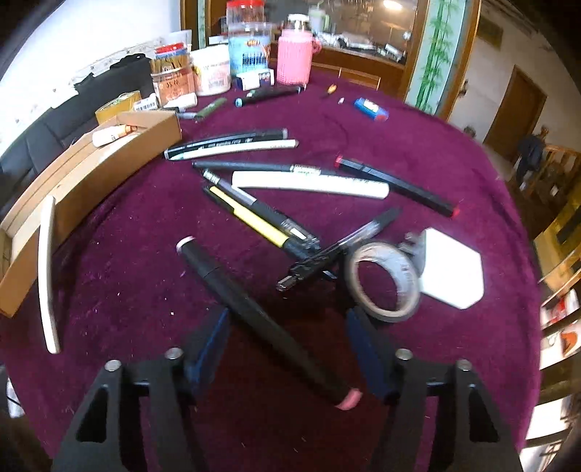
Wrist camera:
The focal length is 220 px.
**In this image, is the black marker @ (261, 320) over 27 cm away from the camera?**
No

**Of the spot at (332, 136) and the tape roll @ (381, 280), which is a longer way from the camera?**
The spot at (332, 136) is further away.

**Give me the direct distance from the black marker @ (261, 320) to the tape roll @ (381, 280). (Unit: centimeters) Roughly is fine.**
About 9 cm.

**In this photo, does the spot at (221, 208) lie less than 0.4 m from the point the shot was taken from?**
Yes

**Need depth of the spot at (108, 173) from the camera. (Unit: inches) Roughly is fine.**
I'd estimate 6 in.

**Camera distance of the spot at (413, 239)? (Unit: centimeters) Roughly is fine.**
16 cm.

